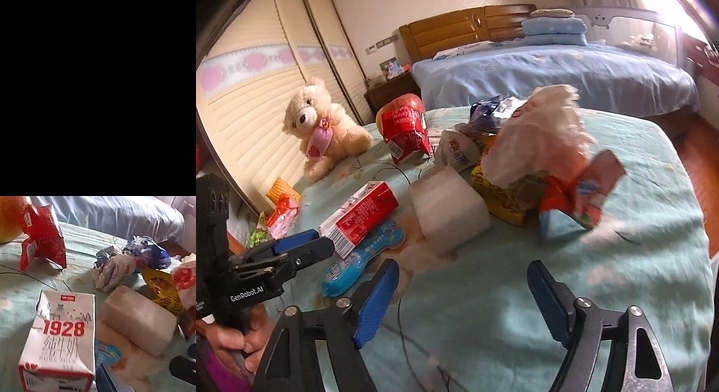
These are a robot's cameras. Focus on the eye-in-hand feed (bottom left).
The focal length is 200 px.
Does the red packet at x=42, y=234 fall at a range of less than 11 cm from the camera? Nope.
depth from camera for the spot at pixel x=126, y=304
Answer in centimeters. 20.3 cm.
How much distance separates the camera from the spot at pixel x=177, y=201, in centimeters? 168.7 cm.
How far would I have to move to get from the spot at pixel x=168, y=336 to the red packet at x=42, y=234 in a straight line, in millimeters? 171 mm.
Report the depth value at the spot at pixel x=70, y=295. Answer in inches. 6.7 in.
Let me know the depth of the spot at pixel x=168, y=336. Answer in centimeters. 19.0 cm.
